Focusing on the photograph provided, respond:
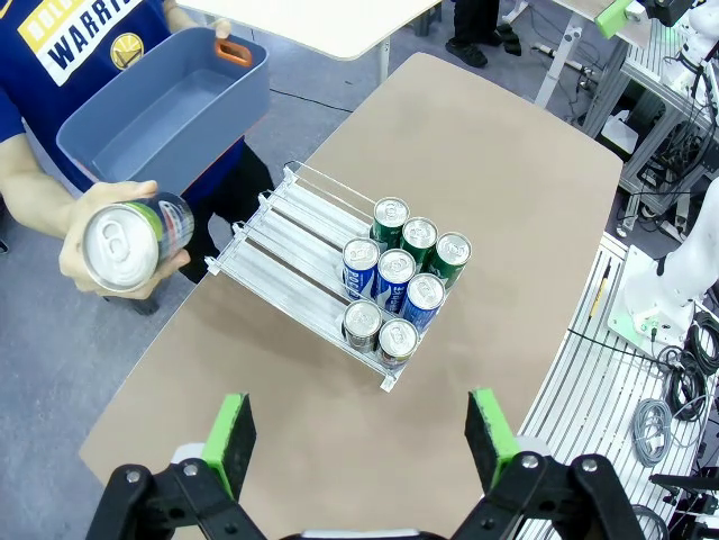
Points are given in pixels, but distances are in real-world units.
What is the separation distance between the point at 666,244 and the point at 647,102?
787mm

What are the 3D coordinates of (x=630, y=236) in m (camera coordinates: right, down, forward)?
(1.397, -0.190, 1.772)

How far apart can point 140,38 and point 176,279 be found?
1.27 metres

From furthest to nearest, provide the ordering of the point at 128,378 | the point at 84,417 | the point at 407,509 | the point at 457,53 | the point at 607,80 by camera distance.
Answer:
the point at 457,53 > the point at 607,80 > the point at 84,417 > the point at 128,378 > the point at 407,509

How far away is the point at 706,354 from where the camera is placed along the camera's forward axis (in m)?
0.74

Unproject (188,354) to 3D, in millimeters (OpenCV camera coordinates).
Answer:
(-294, 138, 635)

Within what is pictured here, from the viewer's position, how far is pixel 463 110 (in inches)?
33.58

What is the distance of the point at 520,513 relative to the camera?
8.2cm

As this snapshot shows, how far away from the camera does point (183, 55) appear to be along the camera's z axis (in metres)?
0.56

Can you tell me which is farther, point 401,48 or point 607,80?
point 401,48

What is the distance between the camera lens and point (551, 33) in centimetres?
247.0

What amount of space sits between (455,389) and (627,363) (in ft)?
1.56

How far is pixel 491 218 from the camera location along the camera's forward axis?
29.25 inches

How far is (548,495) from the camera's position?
0.294 feet

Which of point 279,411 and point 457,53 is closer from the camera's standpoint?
point 279,411

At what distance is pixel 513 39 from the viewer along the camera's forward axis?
2.30 m

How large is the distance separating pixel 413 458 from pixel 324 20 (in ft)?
3.65

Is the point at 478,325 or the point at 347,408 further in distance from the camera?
the point at 478,325

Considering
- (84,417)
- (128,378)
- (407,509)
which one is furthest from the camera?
(84,417)

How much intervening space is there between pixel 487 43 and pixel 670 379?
7.883 feet

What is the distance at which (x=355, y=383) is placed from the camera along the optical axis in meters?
0.62

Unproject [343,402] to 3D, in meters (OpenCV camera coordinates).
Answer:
(-0.029, 0.202, 0.613)

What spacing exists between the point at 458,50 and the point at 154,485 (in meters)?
2.65
